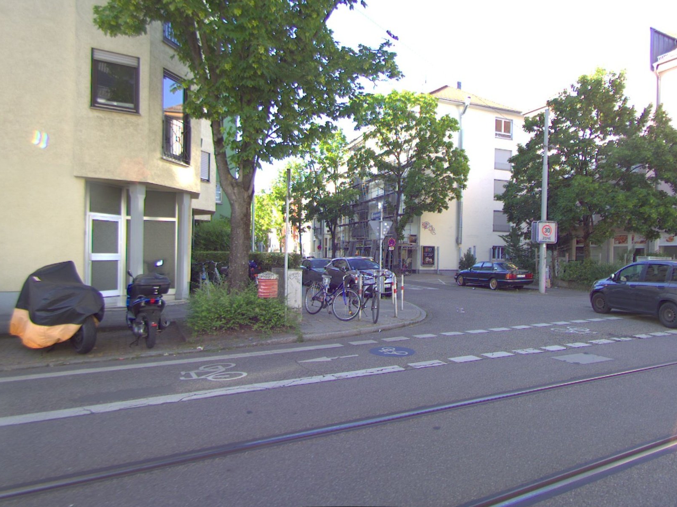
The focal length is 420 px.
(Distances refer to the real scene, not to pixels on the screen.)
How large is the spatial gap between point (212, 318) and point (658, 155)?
69.9 ft

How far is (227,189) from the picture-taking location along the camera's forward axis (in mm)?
7996

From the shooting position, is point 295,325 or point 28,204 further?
point 28,204

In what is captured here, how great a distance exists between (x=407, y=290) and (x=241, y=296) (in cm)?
1075

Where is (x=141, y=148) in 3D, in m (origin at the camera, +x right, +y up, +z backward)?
(-4.54, 2.34, -9.80)

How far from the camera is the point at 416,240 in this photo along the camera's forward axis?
35144 millimetres

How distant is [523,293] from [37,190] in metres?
15.8

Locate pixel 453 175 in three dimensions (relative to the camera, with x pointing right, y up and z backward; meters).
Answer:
(8.48, 5.50, -30.39)

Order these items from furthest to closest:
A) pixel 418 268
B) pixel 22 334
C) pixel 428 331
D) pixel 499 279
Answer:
1. pixel 418 268
2. pixel 499 279
3. pixel 428 331
4. pixel 22 334

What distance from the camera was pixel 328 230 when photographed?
5554 cm

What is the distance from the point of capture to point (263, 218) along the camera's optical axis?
75.9 m

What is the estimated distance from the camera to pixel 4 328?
6646 millimetres

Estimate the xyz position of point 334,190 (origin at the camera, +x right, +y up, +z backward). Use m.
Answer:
(-0.36, 6.87, -47.39)

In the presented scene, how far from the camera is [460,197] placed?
3630 centimetres

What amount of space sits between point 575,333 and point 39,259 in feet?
36.8

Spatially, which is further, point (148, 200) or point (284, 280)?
point (148, 200)

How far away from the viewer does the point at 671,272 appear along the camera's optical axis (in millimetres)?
9361

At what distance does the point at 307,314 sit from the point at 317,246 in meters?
45.8

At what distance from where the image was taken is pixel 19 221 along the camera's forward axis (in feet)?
29.6

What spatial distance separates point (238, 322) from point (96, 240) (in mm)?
6103

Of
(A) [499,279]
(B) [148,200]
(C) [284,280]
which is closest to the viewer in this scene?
(C) [284,280]

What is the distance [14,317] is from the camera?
259 inches

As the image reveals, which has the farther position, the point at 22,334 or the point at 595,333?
the point at 595,333
